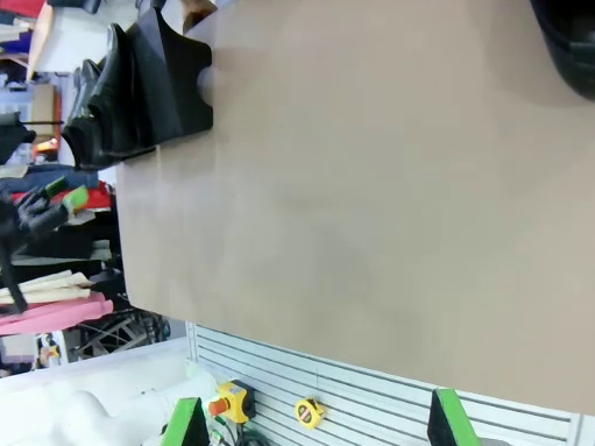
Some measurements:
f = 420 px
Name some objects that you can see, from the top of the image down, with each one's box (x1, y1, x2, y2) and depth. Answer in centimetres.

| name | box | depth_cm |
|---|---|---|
| black shoe | [88, 23, 140, 156] | 65.7 |
| black shoe | [68, 59, 101, 122] | 75.8 |
| yellow tape measure | [295, 398, 325, 430] | 82.0 |

